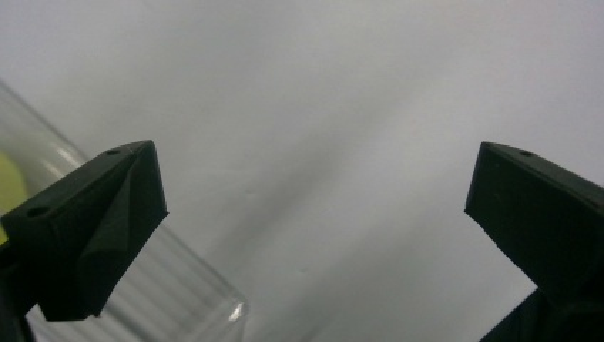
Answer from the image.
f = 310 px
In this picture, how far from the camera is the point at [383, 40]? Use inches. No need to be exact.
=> 7in
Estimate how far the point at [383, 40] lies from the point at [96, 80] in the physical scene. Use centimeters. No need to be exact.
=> 16cm
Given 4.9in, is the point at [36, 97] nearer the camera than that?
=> No
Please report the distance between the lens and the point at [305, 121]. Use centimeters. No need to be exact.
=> 17cm
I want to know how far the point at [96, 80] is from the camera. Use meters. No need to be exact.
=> 0.17m
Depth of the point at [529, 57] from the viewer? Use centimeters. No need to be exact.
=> 18cm
